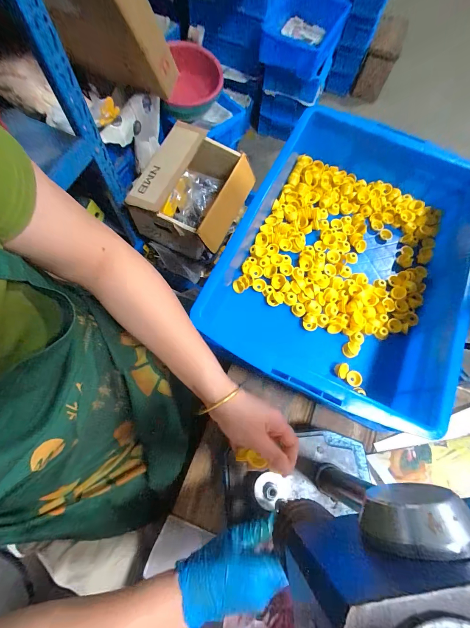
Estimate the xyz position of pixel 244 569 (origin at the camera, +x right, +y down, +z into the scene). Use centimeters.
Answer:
(0.9, 24.7, 27.8)

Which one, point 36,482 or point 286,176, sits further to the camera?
point 286,176

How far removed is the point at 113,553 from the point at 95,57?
104.9 centimetres

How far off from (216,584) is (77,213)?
0.383 meters

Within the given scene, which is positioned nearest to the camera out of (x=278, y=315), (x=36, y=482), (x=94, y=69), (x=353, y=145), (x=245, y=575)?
(x=245, y=575)

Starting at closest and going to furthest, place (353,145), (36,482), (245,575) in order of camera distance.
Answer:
(245,575) < (36,482) < (353,145)

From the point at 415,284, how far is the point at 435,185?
0.728 feet

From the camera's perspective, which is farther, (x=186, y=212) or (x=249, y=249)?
(x=186, y=212)

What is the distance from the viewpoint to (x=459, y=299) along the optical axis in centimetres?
43.1

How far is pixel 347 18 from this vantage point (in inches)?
41.98

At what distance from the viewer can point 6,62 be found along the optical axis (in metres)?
0.738

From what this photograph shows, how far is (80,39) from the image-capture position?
2.268 feet

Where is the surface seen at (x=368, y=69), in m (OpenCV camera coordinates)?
(0.627, -1.149, 1.350)

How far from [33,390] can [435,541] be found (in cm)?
27.9

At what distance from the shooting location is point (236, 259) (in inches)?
20.20

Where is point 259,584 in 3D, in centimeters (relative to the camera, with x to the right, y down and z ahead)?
(2.4, 25.8, 27.5)

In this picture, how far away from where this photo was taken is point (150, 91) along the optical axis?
795 mm

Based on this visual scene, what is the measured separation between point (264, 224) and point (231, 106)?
0.759 m

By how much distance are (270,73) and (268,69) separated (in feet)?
0.059

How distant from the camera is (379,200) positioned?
57.2 cm

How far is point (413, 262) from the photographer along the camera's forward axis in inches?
21.30

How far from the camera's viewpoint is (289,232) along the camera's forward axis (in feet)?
1.775

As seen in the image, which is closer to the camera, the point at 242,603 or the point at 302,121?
the point at 242,603
